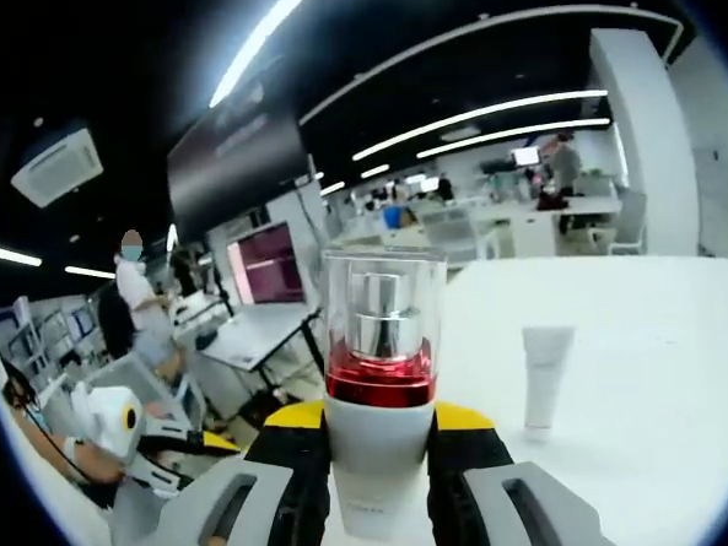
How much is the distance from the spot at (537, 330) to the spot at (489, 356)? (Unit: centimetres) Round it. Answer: Best guess: 28 cm.
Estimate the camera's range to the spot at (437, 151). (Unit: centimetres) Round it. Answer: It's about 414 cm away.
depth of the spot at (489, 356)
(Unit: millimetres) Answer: Around 471 mm.
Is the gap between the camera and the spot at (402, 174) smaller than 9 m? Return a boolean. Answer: true
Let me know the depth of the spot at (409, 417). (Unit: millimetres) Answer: 72 mm from the camera.
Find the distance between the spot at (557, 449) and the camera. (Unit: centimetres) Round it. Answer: Maybe 21 cm.
